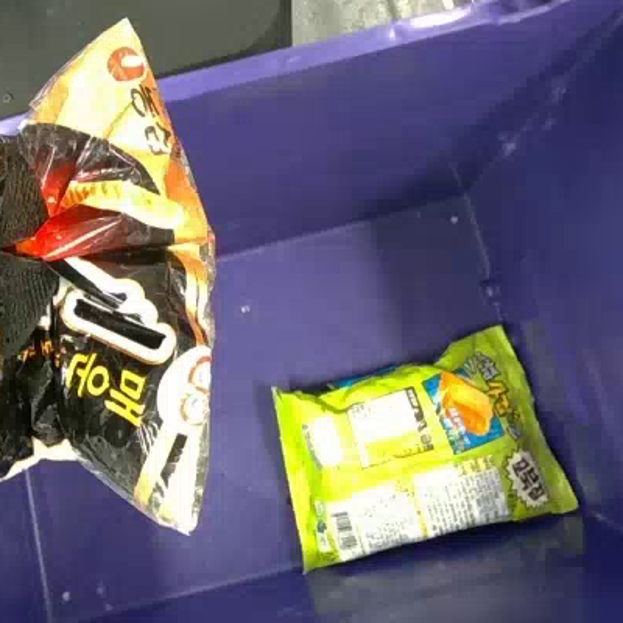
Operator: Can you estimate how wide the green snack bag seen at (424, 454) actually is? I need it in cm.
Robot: 9.2 cm
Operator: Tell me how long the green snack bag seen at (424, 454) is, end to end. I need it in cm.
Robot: 14.7 cm
